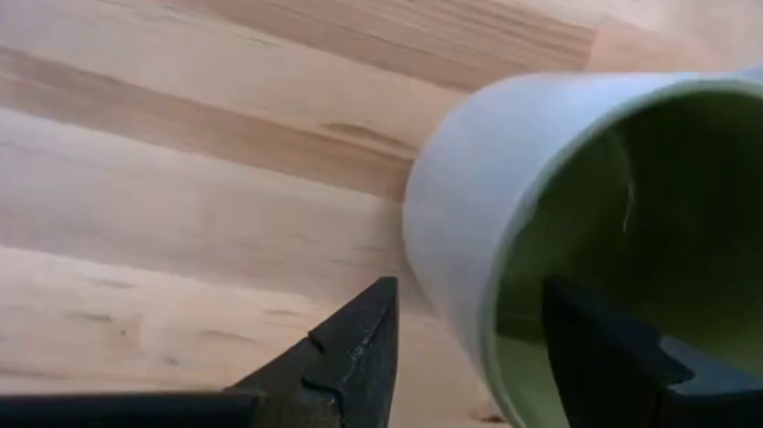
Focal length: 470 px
Q1. left or right to line up w/ the mug @ (654, 185)?
A1. right

Q2. The mug @ (654, 185): how far in front of the fingers, along the direction the hand points? Use cm. Just the number.
A2. 6.1

